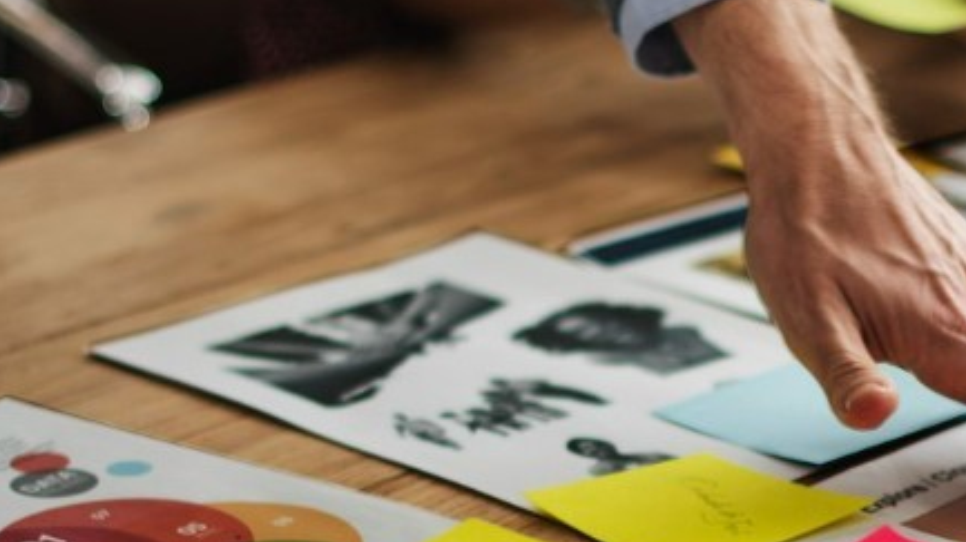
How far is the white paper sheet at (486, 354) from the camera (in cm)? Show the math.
Opposite edges: (97, 350), (791, 474)
True span: about 32.1 cm
Apparent span = sqrt((791 - 97)^2 + (474 - 350)^2) = 705 px
Focal length: about 2740 px
Distance from the camera = focal length * true span / apparent span = 2740 * 32.1 / 705 = 124.8 cm
